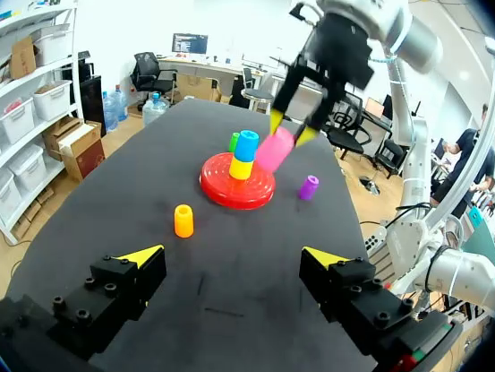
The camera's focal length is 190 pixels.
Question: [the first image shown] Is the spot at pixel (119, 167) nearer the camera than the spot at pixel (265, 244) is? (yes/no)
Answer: no

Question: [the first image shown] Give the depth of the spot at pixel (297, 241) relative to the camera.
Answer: approx. 34.7 cm

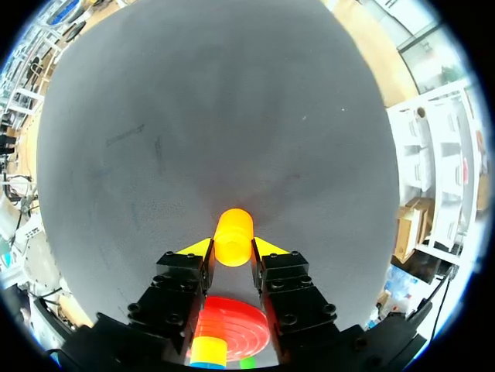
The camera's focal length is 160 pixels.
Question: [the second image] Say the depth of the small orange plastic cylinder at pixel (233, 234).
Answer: approx. 11.5 cm

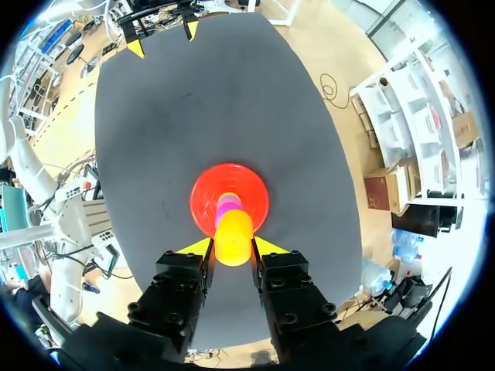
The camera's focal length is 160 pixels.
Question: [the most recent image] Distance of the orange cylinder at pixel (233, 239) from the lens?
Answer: approx. 12.3 cm

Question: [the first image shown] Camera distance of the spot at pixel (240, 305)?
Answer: approx. 23.6 cm

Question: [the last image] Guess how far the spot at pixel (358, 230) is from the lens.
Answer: approx. 37.8 cm

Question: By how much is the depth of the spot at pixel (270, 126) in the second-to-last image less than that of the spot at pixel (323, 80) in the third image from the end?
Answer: 3.1 cm

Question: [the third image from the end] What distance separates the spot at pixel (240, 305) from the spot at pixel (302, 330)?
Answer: approx. 10.4 cm

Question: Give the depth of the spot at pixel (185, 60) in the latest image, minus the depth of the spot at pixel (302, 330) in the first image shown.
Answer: 15.1 cm

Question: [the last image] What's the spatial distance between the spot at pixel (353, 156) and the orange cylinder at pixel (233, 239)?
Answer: approx. 142.7 cm

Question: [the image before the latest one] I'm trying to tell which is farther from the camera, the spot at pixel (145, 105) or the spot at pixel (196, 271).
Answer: the spot at pixel (145, 105)

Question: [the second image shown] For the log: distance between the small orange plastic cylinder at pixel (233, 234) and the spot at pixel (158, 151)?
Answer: approx. 10.9 cm

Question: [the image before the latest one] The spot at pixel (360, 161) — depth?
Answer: approx. 15.7 cm

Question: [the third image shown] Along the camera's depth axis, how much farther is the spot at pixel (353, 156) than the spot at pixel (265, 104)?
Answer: approx. 76.0 cm

